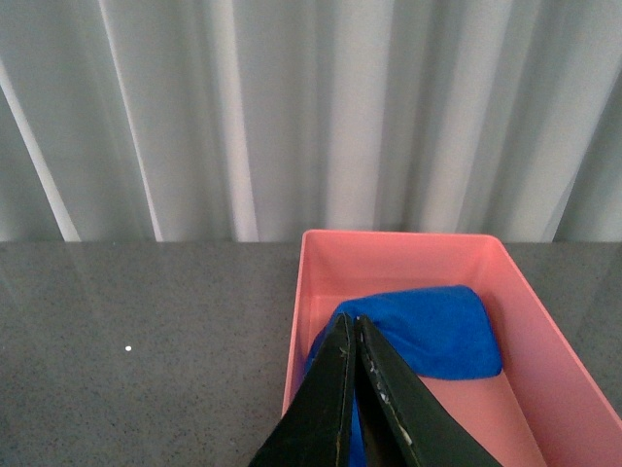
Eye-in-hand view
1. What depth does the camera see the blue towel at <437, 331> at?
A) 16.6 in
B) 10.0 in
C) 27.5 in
A
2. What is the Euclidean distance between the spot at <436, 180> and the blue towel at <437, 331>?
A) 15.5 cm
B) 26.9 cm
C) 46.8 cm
B
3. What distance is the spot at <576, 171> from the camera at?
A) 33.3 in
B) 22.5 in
B
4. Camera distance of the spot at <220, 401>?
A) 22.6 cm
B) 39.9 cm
B
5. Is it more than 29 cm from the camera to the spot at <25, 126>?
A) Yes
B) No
A
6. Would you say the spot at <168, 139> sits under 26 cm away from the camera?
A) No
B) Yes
A
